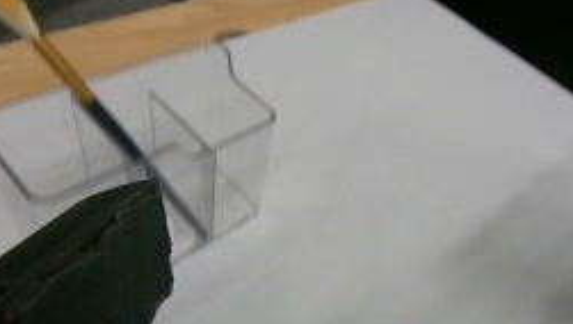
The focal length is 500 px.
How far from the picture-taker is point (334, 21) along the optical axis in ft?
1.742

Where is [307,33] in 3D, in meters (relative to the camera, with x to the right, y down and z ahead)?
(0.023, -0.129, 0.507)

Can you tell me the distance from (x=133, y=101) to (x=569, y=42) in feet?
3.342

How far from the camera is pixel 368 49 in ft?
1.652

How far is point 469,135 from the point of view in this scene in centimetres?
43.3

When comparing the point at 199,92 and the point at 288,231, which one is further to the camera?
the point at 288,231

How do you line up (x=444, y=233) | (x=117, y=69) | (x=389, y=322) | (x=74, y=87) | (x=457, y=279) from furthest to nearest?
(x=444, y=233) > (x=457, y=279) > (x=389, y=322) > (x=117, y=69) > (x=74, y=87)

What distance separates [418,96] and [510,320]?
228 mm

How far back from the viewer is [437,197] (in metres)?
0.376

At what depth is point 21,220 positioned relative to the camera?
0.861 feet

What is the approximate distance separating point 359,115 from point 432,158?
0.074 m

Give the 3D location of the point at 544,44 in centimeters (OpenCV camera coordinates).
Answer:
(58.5, -26.9, 105.9)

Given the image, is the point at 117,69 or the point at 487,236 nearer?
the point at 117,69

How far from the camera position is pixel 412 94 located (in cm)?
46.1

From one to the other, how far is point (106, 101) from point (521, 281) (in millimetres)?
290

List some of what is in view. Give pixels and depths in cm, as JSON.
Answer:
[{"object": "paintbrush", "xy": [81, 99], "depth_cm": 25.3}, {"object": "holder", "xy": [126, 154], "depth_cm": 25.1}]

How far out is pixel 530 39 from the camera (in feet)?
3.583

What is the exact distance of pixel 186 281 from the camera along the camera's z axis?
0.304 m
